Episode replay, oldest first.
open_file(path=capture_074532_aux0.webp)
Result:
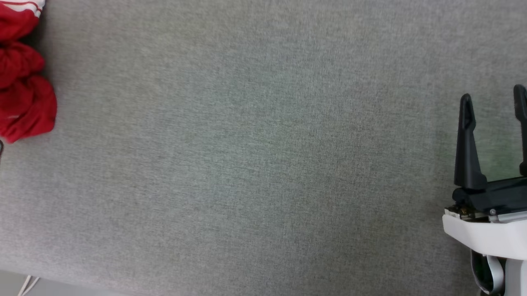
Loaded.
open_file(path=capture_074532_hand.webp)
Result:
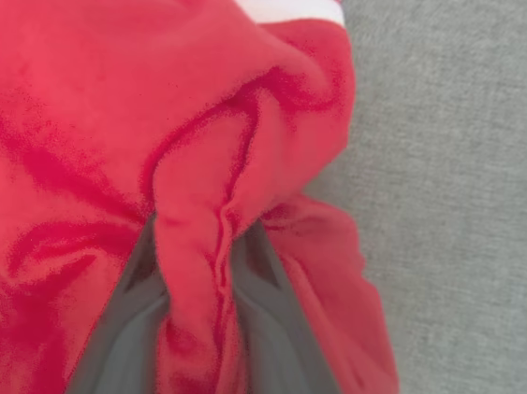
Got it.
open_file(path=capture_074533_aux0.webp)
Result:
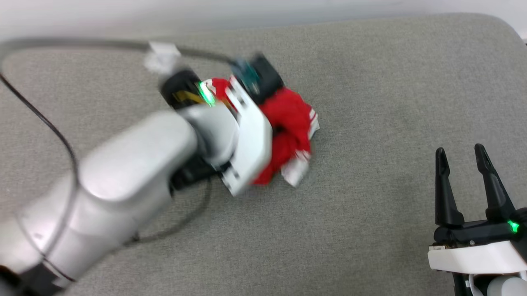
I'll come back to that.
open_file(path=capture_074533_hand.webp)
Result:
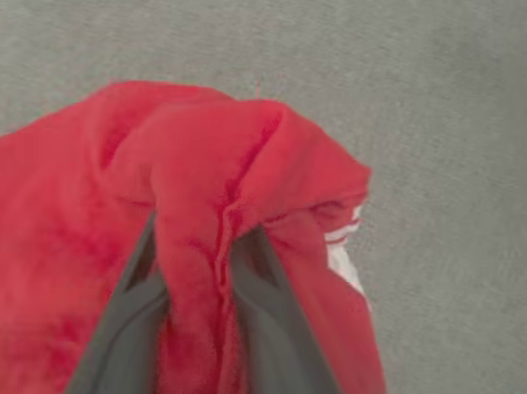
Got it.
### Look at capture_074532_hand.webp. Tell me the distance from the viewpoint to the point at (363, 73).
15.1 cm, roughly.

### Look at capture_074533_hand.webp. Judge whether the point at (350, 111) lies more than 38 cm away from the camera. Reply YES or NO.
NO

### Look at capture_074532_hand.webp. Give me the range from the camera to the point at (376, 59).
The depth is 15.1 cm.

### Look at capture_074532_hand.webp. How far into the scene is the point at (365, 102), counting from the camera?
Roughly 15.1 cm.

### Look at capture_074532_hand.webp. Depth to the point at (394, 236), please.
15.0 cm or so.

